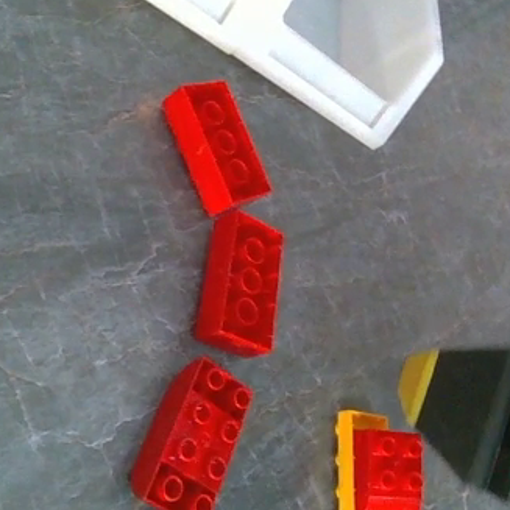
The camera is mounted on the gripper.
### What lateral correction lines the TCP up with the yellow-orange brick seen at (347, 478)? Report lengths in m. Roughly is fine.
Right: 0.04 m.

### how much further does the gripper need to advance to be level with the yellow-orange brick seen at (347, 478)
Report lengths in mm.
Around 162 mm.

